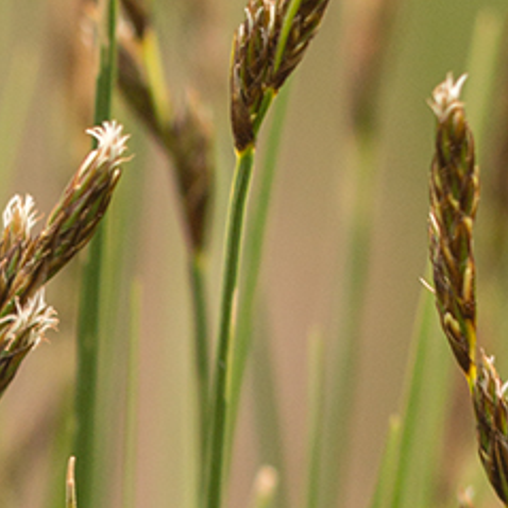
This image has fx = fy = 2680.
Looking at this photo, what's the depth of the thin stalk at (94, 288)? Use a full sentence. The depth of the thin stalk at (94, 288) is 146mm.
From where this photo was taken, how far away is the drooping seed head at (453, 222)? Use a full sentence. Seen from the camera, the drooping seed head at (453, 222) lies at a depth of 135mm.
